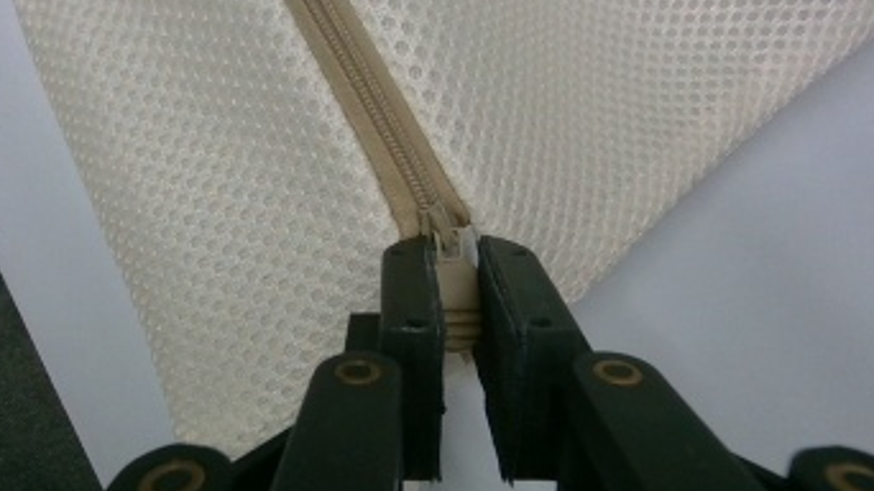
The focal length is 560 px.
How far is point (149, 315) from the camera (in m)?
0.119
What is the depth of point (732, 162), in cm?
15.7
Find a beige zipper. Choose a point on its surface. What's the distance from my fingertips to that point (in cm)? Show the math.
Where the fingertips would meet: at (449, 280), depth ≈ 11.2 cm
Beige zipper: at (428, 205), depth ≈ 10.0 cm
Ahead = object depth - fingertip depth = 10.0 - 11.2 = -1.2 cm
Right of the fingertips ≈ -0.5 cm
Down from the fingertips ≈ -1.4 cm
Total distance = √(ahead² + right² + down²) = √((-1.2)² + (-0.5)² + (-1.4)²) = 1.9 cm
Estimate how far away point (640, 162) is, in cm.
13.6
